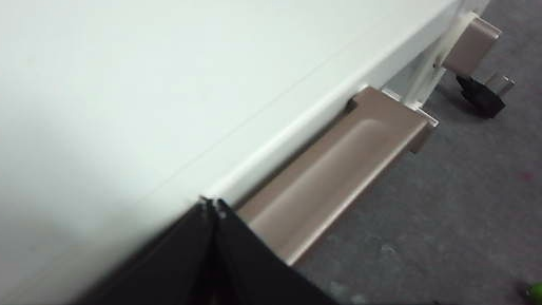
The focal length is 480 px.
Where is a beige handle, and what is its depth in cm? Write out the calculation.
Position in the image: (331, 171)
Edges: (311, 146), (359, 194)
Apparent size = sqrt((359 - 311)^2 + (194 - 146)^2) = 68 px
True size: about 2.3 cm
Distance = focal length * true size / apparent size = 480 * 2.3 / 68 = 16.2 cm
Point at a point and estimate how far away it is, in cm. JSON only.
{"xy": [213, 208], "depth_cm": 12.2}
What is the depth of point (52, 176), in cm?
13.6
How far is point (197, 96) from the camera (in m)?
0.160
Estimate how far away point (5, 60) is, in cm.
16.5
